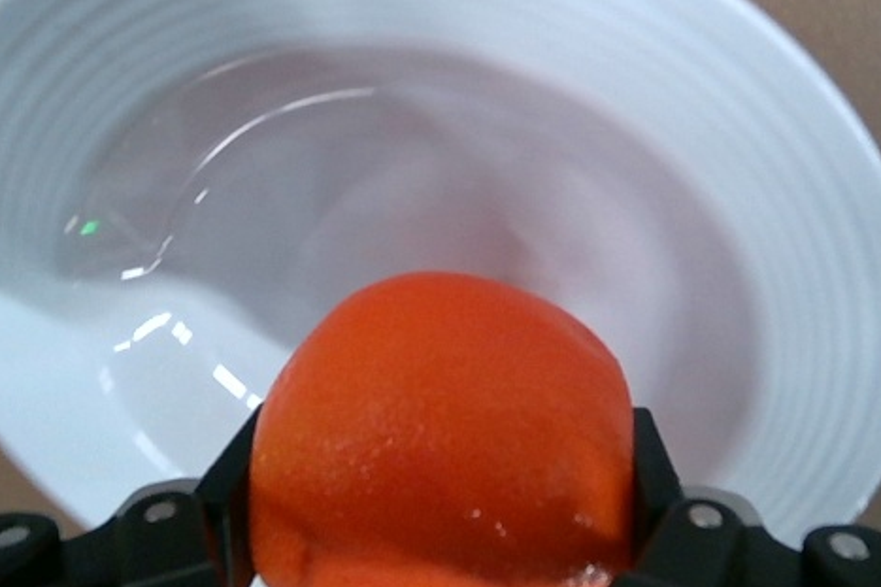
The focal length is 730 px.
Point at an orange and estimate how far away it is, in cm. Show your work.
Position in the image: (442, 450)
Opposite edges: (251, 452), (632, 452)
Span in the image = 632 - 251 = 381 px
Physical span ≈ 6.5 cm
Distance = focal length * physical span / span in the image = 730 * 6.5 / 381 = 12.5 cm
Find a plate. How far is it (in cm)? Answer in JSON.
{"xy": [63, 67], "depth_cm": 14.7}
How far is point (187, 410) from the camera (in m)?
0.198
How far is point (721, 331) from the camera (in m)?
0.165
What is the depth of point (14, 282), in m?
0.171
